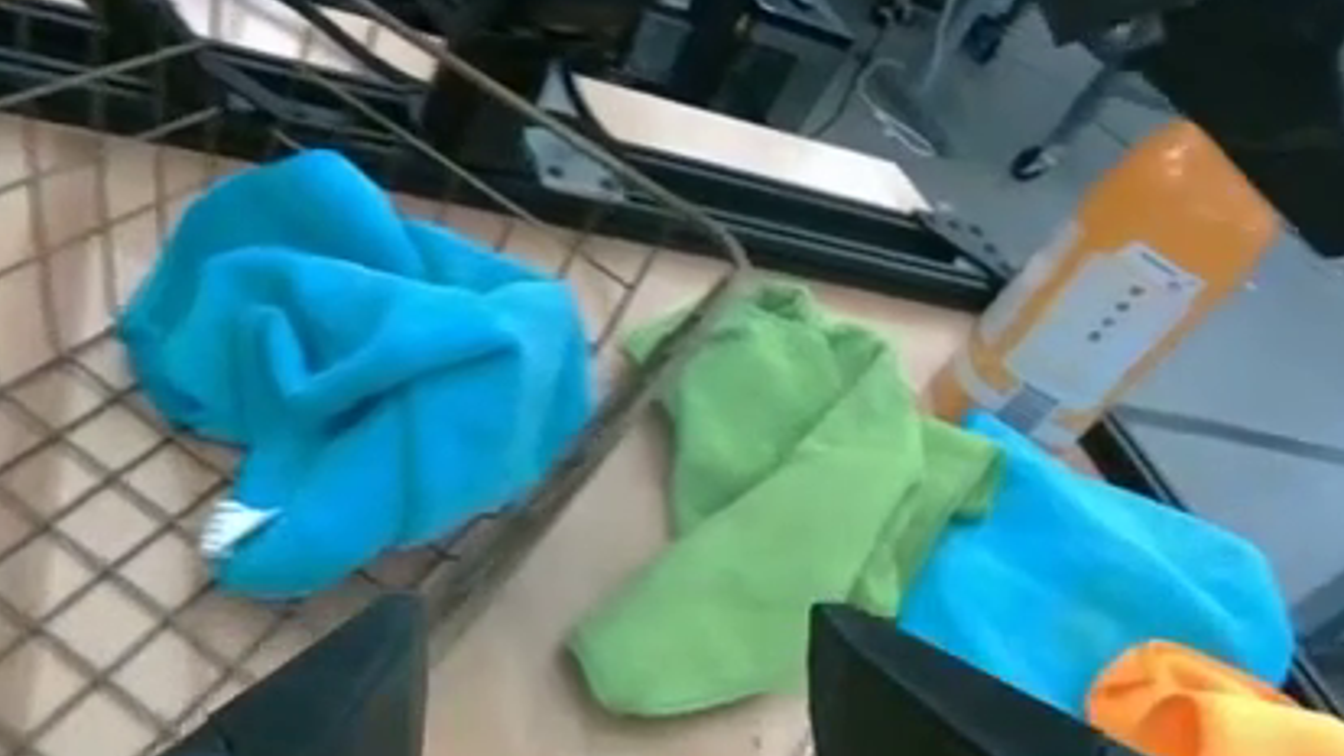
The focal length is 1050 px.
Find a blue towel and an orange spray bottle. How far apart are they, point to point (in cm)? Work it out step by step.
Blue towel: pixel (348, 345), depth ≈ 32.0 cm
Orange spray bottle: pixel (1157, 248), depth ≈ 47.4 cm
Gap across the image ≈ 34.6 cm
Depth gap = 47.4 - 32.0 = 15.4 cm
Distance = √(gap across the image² + depth gap²) = √(34.6² + 15.4²) = 37.9 cm
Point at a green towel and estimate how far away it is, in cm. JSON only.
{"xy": [826, 481], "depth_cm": 42.0}
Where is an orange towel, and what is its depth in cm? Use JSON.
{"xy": [1186, 708], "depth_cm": 37.7}
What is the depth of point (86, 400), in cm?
36.4
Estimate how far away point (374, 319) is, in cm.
31.4
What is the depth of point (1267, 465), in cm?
254.8
